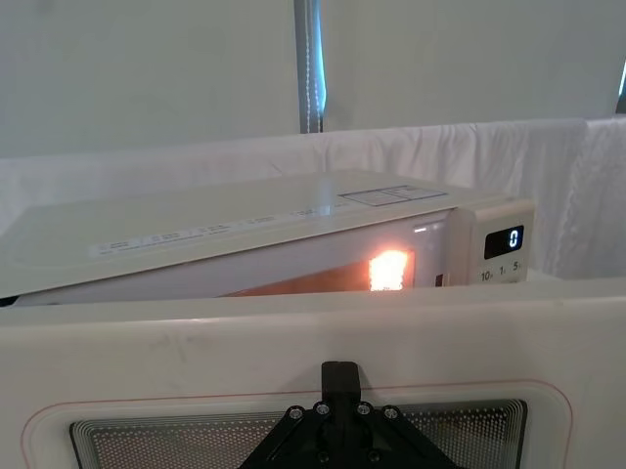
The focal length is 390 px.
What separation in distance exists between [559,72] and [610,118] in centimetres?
31.5

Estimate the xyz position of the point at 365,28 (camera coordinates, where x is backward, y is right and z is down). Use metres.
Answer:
(-0.904, 0.116, -0.485)

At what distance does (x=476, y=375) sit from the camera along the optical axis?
0.578ft

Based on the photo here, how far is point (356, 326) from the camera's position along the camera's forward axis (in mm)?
172

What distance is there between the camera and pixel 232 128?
2.722 ft

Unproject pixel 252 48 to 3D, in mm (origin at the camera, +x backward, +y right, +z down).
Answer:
(-805, -131, -391)

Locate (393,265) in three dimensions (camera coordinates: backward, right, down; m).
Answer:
(-0.326, 0.065, 0.025)

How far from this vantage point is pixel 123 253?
0.25 metres

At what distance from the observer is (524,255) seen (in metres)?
0.37

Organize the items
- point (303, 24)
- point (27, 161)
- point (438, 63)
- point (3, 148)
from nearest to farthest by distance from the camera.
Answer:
point (27, 161) → point (3, 148) → point (303, 24) → point (438, 63)

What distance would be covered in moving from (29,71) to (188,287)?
0.66 metres

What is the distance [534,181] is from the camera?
0.91 meters

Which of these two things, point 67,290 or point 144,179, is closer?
point 67,290

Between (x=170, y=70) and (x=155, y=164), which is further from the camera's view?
(x=170, y=70)

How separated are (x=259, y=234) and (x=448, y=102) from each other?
0.97 metres

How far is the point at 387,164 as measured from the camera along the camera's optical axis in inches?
27.93

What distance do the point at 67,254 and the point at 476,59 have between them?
3.751ft

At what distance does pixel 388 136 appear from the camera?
2.317 ft

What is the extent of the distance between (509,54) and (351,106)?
0.55 meters

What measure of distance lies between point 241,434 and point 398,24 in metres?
1.00

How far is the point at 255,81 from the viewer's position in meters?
0.83

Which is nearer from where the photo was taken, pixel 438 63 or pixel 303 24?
pixel 303 24

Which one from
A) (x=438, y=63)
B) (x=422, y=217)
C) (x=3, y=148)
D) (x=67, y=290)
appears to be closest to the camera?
(x=67, y=290)
